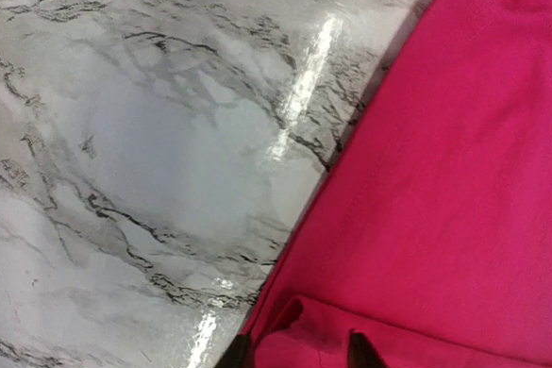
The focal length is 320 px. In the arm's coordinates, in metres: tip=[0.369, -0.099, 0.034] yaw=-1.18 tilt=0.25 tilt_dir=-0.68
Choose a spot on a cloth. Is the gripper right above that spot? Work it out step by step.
Cloth: at (441, 244)
Spot straight below the gripper: (287, 305)
Offset right in the picture ~ 0.067 m
Offset up in the picture ~ 0.015 m
Picture right, in the arm's axes = (cos(yaw), sin(yaw)) = (cos(-1.18), sin(-1.18)) = (0.381, -0.925)
Picture up, in the arm's axes = (-sin(yaw), cos(yaw)) = (0.925, 0.381)
Move = offset right * picture right + offset up * picture up = 0.067 * (0.381, -0.925) + 0.015 * (0.925, 0.381) = (0.039, -0.056) m
New position = tip + move = (0.369, -0.099) + (0.039, -0.056) = (0.408, -0.155) m
Distance to move = sqrt(0.039**2 + (-0.056)**2) = 0.068 m
Lined up (within 0.02 m)? 0.068 >= 0.02, so no
